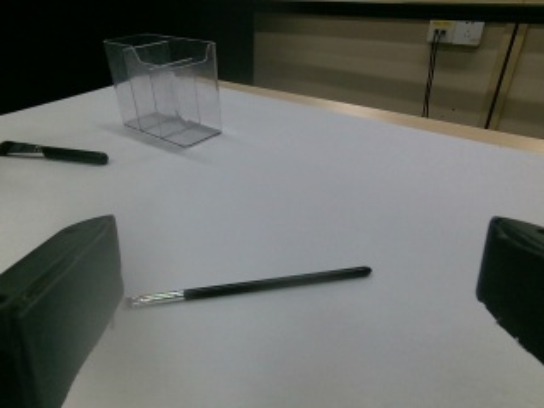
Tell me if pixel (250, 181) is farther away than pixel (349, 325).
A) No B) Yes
B) Yes
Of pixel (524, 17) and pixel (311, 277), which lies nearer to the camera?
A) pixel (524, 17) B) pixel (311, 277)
B) pixel (311, 277)
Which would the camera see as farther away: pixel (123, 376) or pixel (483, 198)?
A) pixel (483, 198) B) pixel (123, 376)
A) pixel (483, 198)
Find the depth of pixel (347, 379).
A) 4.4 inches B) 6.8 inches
B) 6.8 inches
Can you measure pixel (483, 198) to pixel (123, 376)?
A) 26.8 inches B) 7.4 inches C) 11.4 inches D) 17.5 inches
C) 11.4 inches
